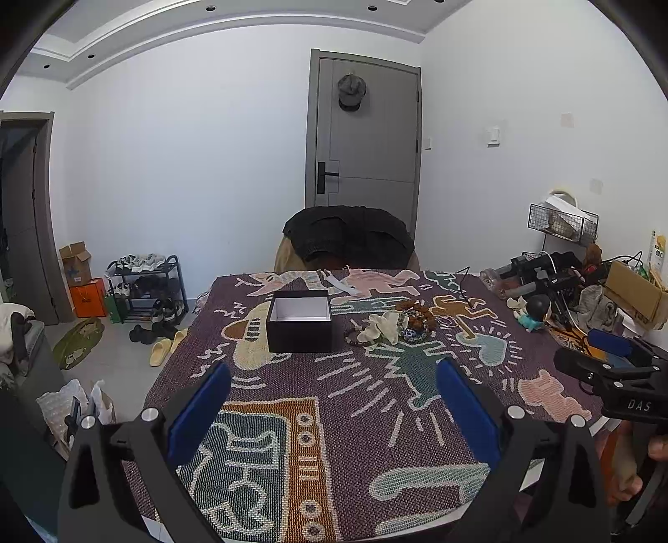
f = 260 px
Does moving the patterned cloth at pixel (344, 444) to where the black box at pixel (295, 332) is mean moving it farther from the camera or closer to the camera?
farther

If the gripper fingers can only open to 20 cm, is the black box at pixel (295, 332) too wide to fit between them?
nope

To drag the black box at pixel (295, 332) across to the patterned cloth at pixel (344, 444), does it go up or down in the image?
down

